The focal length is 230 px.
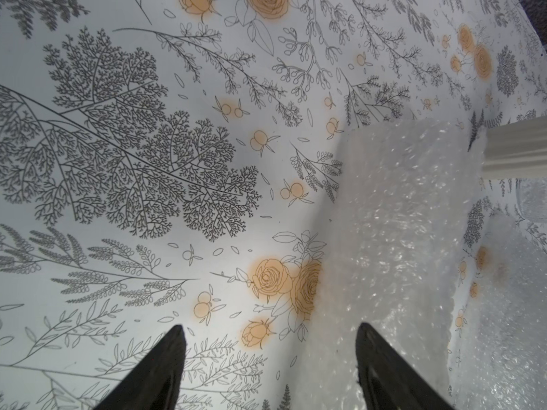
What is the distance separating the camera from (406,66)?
23.5 cm

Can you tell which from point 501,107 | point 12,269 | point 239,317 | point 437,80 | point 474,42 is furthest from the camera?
point 501,107

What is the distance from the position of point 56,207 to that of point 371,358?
16.5 centimetres

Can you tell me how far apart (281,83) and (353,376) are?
0.612ft

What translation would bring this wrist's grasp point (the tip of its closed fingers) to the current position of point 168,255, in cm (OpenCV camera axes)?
(-6.5, -2.0, 5.0)

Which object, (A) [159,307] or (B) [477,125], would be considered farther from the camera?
(B) [477,125]

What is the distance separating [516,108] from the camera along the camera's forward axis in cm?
32.7

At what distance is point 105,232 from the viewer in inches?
5.17

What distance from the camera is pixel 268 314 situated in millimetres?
175

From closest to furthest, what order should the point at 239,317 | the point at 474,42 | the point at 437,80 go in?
the point at 239,317, the point at 437,80, the point at 474,42

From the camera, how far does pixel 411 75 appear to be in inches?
9.40

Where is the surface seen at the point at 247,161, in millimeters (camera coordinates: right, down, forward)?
(-19, -29, 167)

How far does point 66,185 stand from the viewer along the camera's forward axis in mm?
124

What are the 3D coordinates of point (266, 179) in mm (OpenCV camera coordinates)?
(-5, -18, 173)

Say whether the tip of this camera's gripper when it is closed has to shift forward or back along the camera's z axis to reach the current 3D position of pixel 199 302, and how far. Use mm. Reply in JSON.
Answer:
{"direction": "forward", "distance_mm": 59}

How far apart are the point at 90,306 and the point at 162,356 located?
87 mm

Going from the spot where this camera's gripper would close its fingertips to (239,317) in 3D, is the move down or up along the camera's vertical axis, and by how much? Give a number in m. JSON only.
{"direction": "down", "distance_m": 0.026}

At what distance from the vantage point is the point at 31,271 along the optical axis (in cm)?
11.8

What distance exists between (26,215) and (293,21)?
212 millimetres

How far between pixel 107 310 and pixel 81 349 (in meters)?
0.02

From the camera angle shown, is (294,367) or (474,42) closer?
(294,367)

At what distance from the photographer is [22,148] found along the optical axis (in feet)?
0.38

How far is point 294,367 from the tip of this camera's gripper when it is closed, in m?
0.12

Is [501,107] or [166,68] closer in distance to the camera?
[166,68]

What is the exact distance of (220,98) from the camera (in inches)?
6.23

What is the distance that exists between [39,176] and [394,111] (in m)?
0.28

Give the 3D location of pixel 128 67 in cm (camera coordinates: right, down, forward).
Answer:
(-8.7, -7.7, 13.5)
